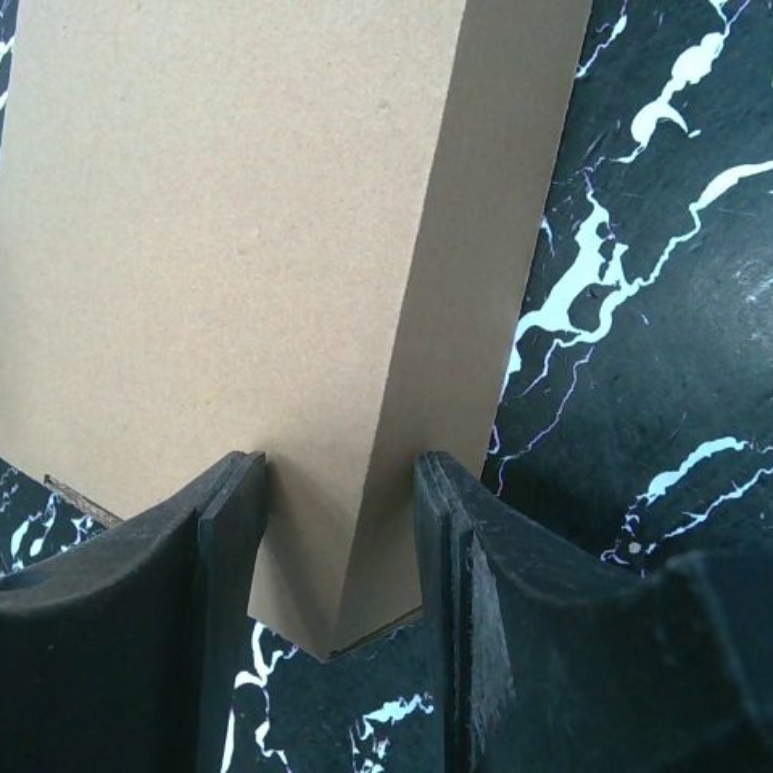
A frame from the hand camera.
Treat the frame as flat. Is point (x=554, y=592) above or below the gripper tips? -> Below
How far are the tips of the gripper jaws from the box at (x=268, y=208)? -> Approx. 6.2 centimetres
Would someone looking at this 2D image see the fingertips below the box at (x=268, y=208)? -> Yes
